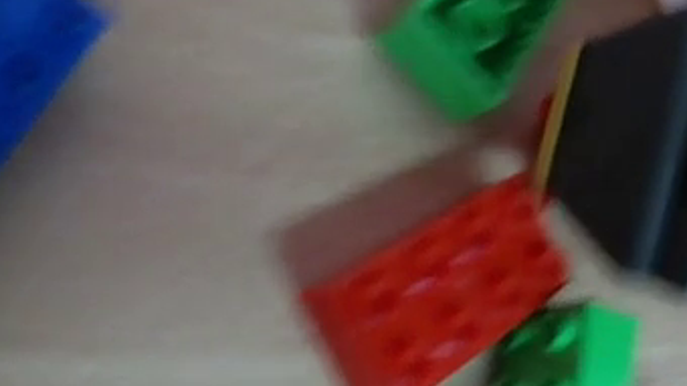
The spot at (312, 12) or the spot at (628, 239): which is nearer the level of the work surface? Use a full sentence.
Of the spot at (312, 12) and the spot at (628, 239), the spot at (312, 12) is lower.
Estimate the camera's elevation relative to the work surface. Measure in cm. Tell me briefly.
The lens's height over the work surface is 17.3 centimetres.
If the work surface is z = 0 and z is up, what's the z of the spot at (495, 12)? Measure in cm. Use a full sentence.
Relative to the work surface, the height of the spot at (495, 12) is 2.0 centimetres.
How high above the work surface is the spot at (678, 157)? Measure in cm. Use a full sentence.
Relative to the work surface, the height of the spot at (678, 157) is 7.0 centimetres.
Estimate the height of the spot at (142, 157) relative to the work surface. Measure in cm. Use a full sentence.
Relative to the work surface, the height of the spot at (142, 157) is 0.0 centimetres.
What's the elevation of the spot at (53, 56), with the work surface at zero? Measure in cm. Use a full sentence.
Measured up from the work surface, the spot at (53, 56) is at 1.9 centimetres.
